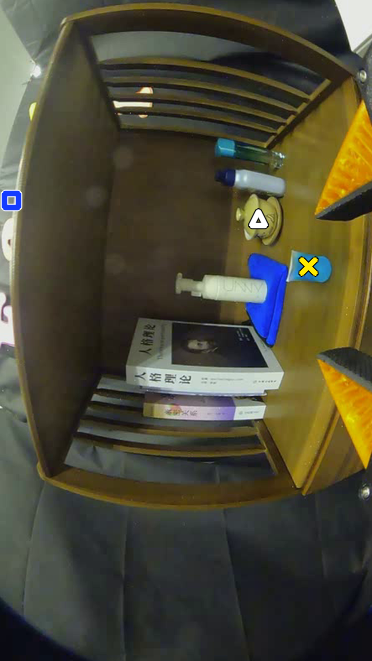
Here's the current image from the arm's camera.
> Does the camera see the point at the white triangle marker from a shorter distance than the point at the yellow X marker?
No
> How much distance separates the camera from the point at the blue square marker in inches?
35.9 inches
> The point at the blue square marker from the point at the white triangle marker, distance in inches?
49.2 inches
